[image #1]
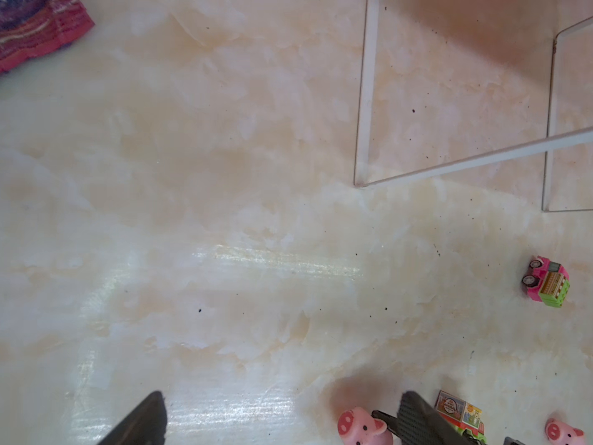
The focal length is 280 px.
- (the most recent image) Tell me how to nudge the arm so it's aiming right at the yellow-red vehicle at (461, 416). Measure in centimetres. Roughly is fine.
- right: 17 cm and down: 16 cm
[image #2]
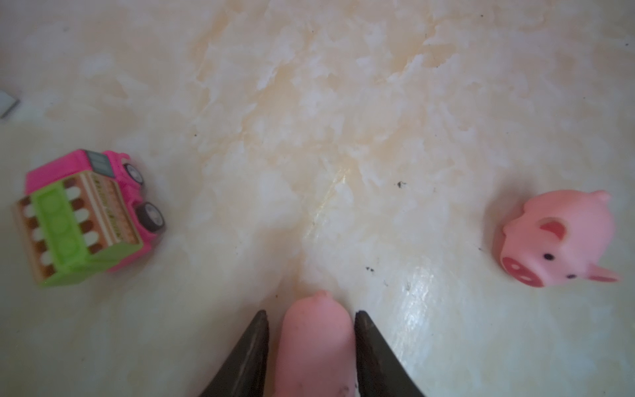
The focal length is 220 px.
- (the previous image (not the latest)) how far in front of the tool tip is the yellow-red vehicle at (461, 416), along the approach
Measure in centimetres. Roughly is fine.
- 10 cm
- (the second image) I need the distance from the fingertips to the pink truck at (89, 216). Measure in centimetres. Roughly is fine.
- 9 cm
